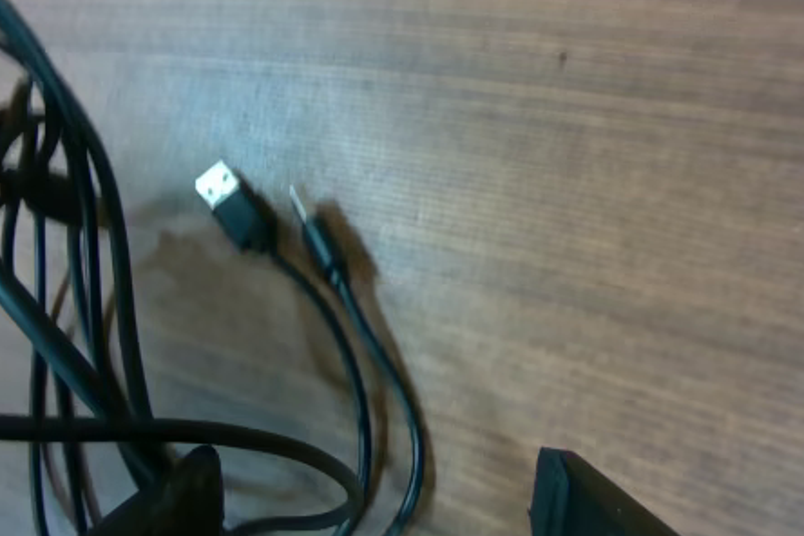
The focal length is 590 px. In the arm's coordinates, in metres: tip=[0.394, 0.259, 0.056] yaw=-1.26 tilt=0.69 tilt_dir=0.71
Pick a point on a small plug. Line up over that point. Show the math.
Small plug: pixel (323, 247)
Going straight down, the gripper lands at: (463, 438)
Gap right in the image: about -0.039 m
Gap up in the image: about 0.053 m
Image right, in the arm's axes = (cos(yaw), sin(yaw)) = (cos(-1.26), sin(-1.26)) = (0.306, -0.952)
Image up, in the arm's axes = (-sin(yaw), cos(yaw)) = (0.952, 0.306)
Move = gap right * image right + gap up * image up = -0.039 * (0.306, -0.952) + 0.053 * (0.952, 0.306) = (0.039, 0.053) m
Goal = tip + move = (0.394, 0.259) + (0.039, 0.053) = (0.433, 0.312) m
Length of the move = sqrt(0.039^2 + 0.053^2) = 0.066 m
Already lined up (within 0.02 m)? 0.066 >= 0.02, so no
